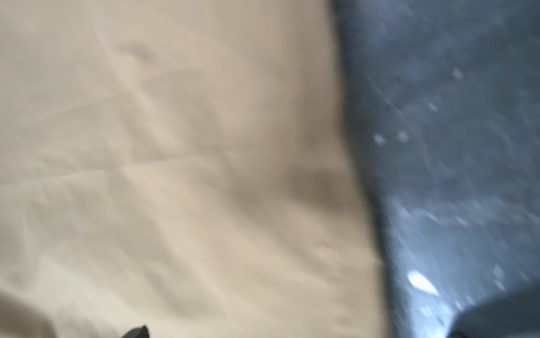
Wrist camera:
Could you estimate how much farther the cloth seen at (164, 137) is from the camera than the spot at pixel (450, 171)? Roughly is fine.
61 mm
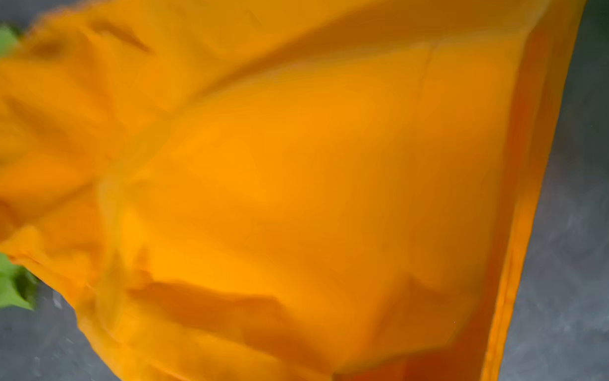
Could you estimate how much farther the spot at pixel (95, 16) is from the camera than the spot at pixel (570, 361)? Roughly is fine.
166 mm
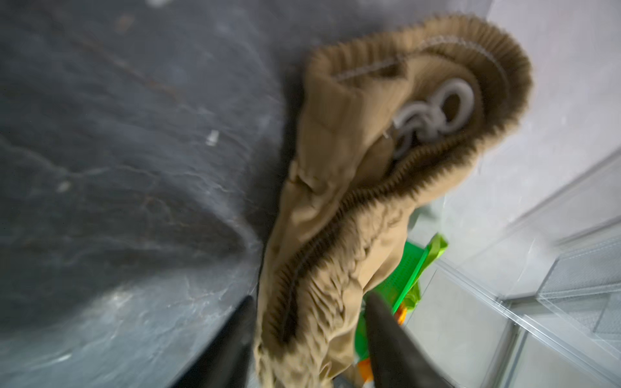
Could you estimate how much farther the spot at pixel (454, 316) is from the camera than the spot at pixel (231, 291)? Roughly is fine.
694 mm
